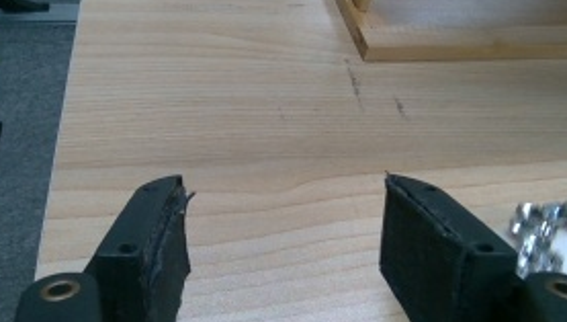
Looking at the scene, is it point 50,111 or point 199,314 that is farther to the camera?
point 50,111

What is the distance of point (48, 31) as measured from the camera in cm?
112.6

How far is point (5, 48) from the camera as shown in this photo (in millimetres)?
1064

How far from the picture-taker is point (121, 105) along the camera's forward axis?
0.207m

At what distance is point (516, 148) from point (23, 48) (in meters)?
1.180

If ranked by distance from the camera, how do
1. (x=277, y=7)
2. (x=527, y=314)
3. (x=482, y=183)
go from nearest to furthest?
1. (x=527, y=314)
2. (x=482, y=183)
3. (x=277, y=7)

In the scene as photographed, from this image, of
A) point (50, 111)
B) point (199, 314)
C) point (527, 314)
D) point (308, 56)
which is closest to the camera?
point (527, 314)

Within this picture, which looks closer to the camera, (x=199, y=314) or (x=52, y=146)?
(x=199, y=314)

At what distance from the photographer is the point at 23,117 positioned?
93.5cm

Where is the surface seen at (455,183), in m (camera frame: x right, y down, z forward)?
(0.077, 0.010, 0.209)

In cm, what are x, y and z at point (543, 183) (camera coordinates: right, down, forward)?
(12.0, 1.1, 21.8)

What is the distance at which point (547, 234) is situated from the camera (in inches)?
7.80

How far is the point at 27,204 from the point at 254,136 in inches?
30.42

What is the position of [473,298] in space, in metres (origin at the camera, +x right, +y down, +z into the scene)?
(0.031, 0.023, 0.076)

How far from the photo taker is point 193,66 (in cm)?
23.2

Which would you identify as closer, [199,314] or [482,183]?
[199,314]

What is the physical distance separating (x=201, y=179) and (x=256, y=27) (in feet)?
0.377

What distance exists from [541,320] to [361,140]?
156 mm

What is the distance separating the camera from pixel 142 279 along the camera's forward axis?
0.229 feet

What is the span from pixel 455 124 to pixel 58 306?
214 mm

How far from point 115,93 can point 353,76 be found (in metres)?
0.125

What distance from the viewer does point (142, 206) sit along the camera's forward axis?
0.278 ft

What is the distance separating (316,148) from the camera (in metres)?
0.209
